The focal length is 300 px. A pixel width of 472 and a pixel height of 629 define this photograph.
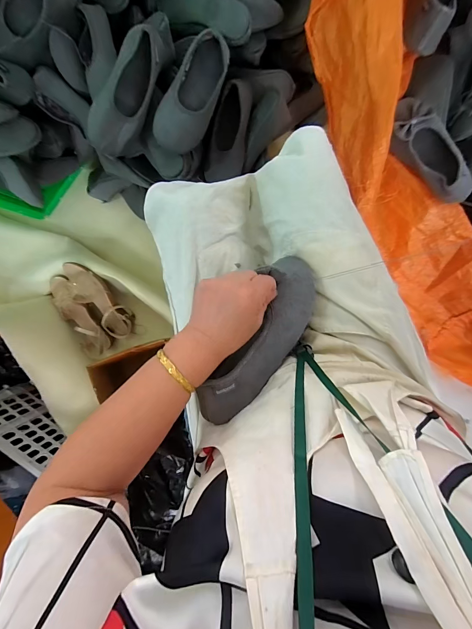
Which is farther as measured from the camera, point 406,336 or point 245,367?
point 406,336

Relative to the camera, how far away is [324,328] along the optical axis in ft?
1.350

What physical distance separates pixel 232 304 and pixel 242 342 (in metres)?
0.049

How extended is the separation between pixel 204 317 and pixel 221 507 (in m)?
0.182

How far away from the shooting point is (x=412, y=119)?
622mm

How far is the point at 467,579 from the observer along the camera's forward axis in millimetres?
150

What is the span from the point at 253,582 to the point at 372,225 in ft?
2.480

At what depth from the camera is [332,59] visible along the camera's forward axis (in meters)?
0.584

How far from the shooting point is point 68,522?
0.788ft

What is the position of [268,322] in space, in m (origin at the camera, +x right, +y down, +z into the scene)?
(0.041, 0.010, 0.381)

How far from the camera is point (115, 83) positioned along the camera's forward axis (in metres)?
0.572

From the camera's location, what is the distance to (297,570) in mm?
165

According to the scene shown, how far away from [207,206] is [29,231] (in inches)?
29.89

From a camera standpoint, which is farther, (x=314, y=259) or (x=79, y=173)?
(x=79, y=173)

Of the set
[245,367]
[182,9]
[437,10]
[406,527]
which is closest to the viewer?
[406,527]

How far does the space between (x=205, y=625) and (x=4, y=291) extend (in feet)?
3.448

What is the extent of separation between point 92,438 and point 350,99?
714mm

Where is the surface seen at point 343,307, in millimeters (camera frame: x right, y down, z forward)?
(142, -9, 400)

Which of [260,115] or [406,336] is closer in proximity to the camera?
[406,336]

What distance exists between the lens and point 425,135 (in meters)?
0.665

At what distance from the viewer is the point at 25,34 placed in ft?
2.001

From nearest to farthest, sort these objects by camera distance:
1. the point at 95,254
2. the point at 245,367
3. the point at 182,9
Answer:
the point at 245,367
the point at 182,9
the point at 95,254

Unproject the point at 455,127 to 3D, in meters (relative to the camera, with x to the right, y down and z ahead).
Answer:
(0.479, -0.410, 0.664)
